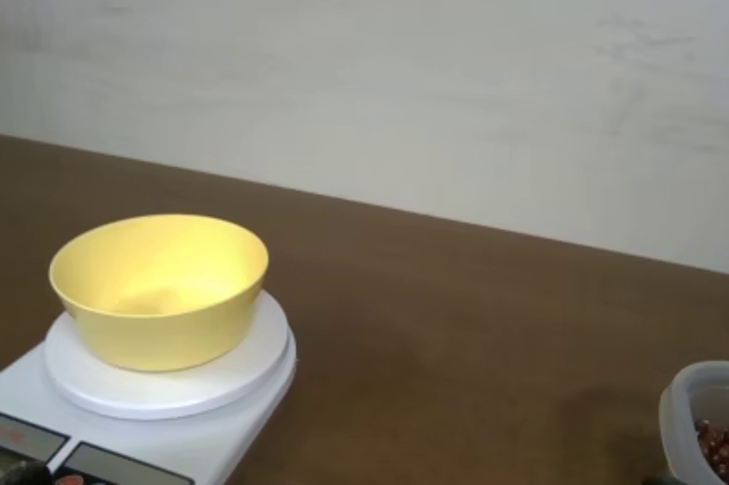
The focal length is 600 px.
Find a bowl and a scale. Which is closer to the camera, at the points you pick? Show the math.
Bowl: pixel (160, 274), depth ~ 39.4 cm
Scale: pixel (139, 437), depth ~ 30.6 cm
Compare the depths: 30.6 < 39.4
Closer: scale
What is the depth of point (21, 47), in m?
0.719
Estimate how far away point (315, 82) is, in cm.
61.6
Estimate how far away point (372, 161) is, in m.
0.634
